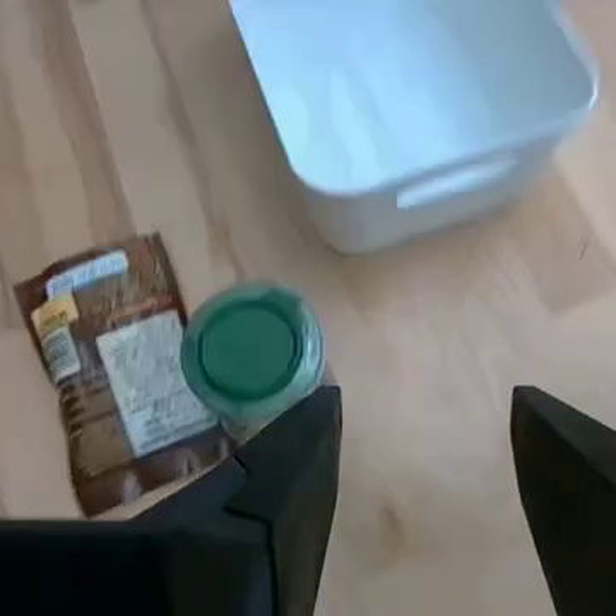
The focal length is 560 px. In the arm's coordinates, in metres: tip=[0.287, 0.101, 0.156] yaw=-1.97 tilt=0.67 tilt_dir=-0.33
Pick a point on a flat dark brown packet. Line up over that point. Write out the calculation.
Flat dark brown packet: at (122, 370)
Spot straight below the gripper: (411, 456)
Offset right in the image: about -0.138 m
Offset up in the image: about 0.038 m
Image right, in the arm's axes = (cos(yaw), sin(yaw)) = (cos(-1.97), sin(-1.97)) = (-0.389, -0.921)
Image up, in the arm's axes = (-sin(yaw), cos(yaw)) = (0.921, -0.389)
Move = offset right * image right + offset up * image up = -0.138 * (-0.389, -0.921) + 0.038 * (0.921, -0.389) = (0.089, 0.112) m
New position = tip + move = (0.287, 0.101) + (0.089, 0.112) = (0.376, 0.213) m
Distance to move = sqrt(0.089^2 + 0.112^2) = 0.143 m
Already lined up (within 0.02 m)? 0.143 >= 0.02, so no
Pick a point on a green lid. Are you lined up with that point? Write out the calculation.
Green lid: at (248, 348)
Spot straight below the gripper: (411, 456)
Offset right in the image: about -0.051 m
Offset up in the image: about 0.026 m
Image right, in the arm's axes = (cos(yaw), sin(yaw)) = (cos(-1.97), sin(-1.97)) = (-0.389, -0.921)
Image up, in the arm's axes = (-sin(yaw), cos(yaw)) = (0.921, -0.389)
Move = offset right * image right + offset up * image up = -0.051 * (-0.389, -0.921) + 0.026 * (0.921, -0.389) = (0.044, 0.037) m
New position = tip + move = (0.287, 0.101) + (0.044, 0.037) = (0.331, 0.138) m
Distance to move = sqrt(0.044^2 + 0.037^2) = 0.057 m
Lined up (within 0.02 m)? 0.057 >= 0.02, so no
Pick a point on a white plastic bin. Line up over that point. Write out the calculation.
White plastic bin: at (413, 94)
Spot straight below the gripper: (411, 456)
Offset right in the image: about 0.005 m
Offset up in the image: about 0.207 m
Image right, in the arm's axes = (cos(yaw), sin(yaw)) = (cos(-1.97), sin(-1.97)) = (-0.389, -0.921)
Image up, in the arm's axes = (-sin(yaw), cos(yaw)) = (0.921, -0.389)
Move = offset right * image right + offset up * image up = 0.005 * (-0.389, -0.921) + 0.207 * (0.921, -0.389) = (0.189, -0.085) m
New position = tip + move = (0.287, 0.101) + (0.189, -0.085) = (0.476, 0.016) m
Distance to move = sqrt(0.189^2 + (-0.085)^2) = 0.207 m
Already lined up (within 0.02 m)? 0.207 >= 0.02, so no
